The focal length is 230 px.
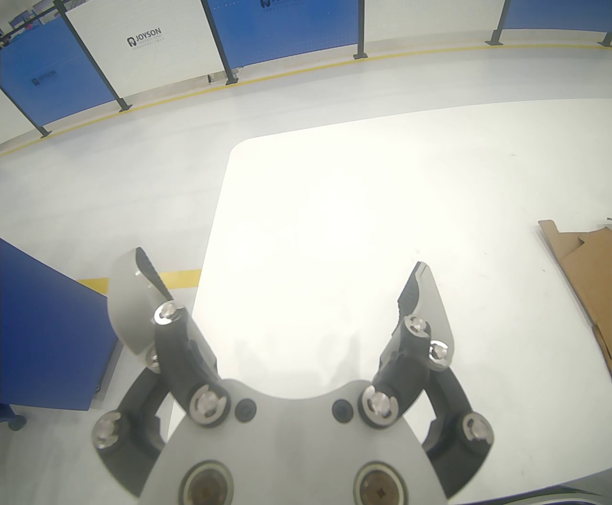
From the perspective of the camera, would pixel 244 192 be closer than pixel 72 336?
Yes

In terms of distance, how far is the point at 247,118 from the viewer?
6.833 feet

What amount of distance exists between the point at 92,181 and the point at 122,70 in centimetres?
140.7

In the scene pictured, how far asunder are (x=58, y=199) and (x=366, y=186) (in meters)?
2.852

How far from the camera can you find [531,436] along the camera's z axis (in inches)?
6.86

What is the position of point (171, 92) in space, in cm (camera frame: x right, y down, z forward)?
(-149.3, -191.5, 262.0)

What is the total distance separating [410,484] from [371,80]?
2.687 meters

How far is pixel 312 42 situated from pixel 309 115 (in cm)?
109.5

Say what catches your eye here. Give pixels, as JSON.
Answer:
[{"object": "carton", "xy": [583, 268]}]

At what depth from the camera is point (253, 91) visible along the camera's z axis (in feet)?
7.763

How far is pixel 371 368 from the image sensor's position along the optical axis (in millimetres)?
230

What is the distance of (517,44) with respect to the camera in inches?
82.75

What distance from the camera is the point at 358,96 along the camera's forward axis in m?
1.936

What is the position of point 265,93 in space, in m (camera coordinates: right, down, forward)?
(-0.319, -1.614, 2.280)

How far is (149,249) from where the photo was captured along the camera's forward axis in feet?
4.695

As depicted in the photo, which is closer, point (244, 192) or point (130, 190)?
point (244, 192)

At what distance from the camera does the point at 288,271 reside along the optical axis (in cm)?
31.7
